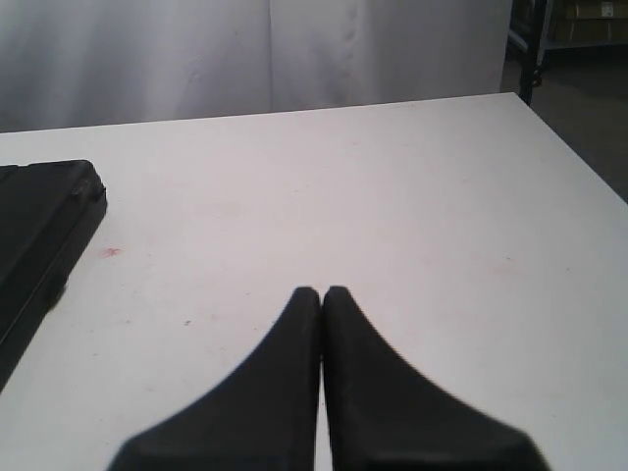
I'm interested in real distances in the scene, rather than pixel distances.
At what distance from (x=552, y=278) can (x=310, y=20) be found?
20.35 inches

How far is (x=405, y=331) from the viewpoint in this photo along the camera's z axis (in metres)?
0.34

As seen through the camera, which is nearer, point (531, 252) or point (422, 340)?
point (422, 340)

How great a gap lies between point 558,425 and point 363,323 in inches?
9.67

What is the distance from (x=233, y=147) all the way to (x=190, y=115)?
0.24 metres

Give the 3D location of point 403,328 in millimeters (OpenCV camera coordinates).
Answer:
(64, 80, 343)

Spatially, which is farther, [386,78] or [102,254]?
[386,78]

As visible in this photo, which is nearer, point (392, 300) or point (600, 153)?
point (392, 300)

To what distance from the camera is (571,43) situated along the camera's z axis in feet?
7.94

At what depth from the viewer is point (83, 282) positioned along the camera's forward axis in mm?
404

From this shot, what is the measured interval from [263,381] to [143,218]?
16.94 inches

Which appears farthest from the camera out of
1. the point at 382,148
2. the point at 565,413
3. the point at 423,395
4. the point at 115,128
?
the point at 115,128

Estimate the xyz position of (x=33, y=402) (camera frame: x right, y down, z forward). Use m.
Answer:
(-0.179, 0.121, 0.314)

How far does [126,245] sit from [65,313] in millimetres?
82

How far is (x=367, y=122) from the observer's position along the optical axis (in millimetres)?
612

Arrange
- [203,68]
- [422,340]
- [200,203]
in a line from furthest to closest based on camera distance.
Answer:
[203,68] > [200,203] > [422,340]

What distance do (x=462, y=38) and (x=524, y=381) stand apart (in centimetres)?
59.4

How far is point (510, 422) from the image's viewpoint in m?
0.28

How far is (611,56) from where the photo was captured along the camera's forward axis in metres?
2.56

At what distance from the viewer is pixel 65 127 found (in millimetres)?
808

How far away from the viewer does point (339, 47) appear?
0.74 metres

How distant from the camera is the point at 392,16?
72.3 centimetres

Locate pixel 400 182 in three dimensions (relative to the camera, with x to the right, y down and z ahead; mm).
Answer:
(90, -34, 495)
